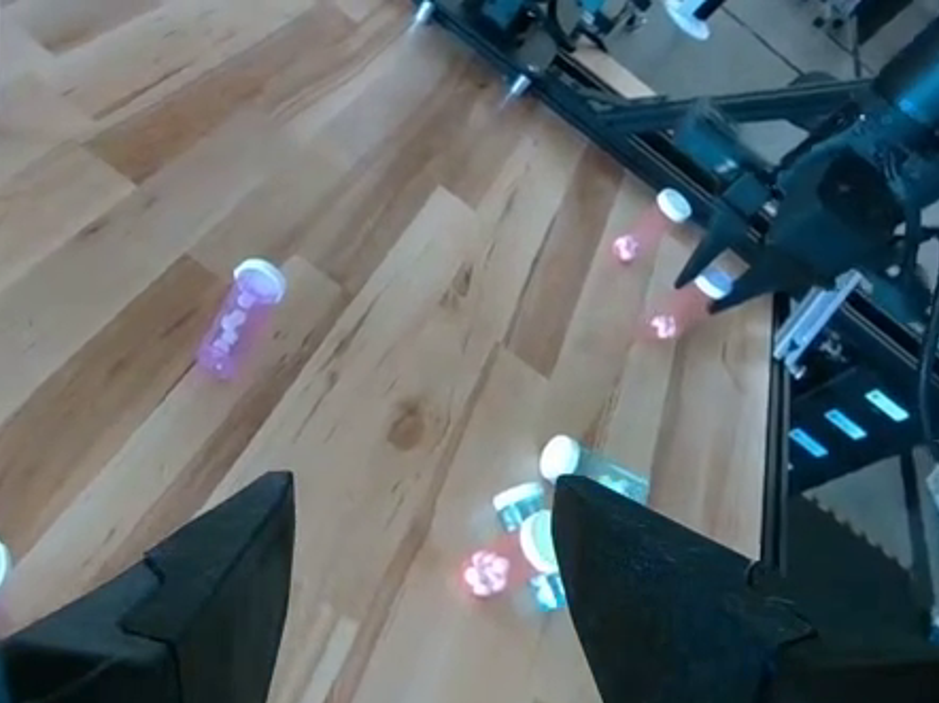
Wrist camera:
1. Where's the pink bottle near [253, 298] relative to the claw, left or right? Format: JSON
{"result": "left"}
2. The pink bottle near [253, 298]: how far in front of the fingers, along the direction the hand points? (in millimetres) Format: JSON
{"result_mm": 258}
